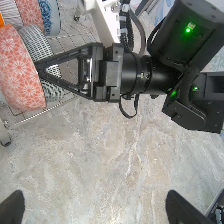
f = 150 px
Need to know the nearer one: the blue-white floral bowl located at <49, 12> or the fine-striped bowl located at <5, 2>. the fine-striped bowl
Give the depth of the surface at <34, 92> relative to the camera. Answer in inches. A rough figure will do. ~7 in
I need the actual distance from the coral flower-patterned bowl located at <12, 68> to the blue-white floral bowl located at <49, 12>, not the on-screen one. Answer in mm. ~142 mm
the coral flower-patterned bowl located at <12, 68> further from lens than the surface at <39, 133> no
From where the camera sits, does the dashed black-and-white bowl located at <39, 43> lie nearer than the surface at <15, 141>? yes
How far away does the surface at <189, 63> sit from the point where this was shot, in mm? ~199 mm
